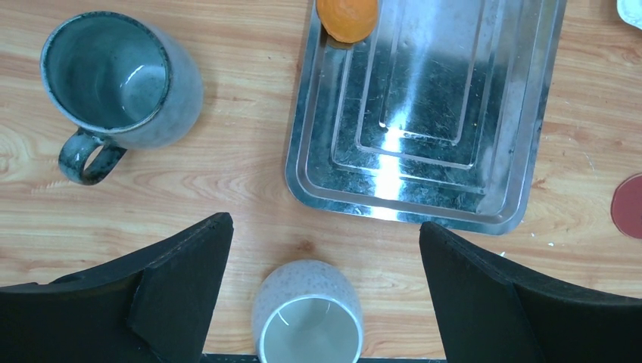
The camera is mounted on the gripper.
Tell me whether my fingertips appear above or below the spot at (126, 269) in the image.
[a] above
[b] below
a
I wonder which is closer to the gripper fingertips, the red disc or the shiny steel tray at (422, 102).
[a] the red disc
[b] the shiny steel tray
b
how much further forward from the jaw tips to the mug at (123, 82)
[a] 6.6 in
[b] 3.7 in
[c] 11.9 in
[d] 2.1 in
a
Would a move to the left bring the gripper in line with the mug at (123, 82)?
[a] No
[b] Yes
b
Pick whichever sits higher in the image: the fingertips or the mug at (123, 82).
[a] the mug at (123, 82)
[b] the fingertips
a
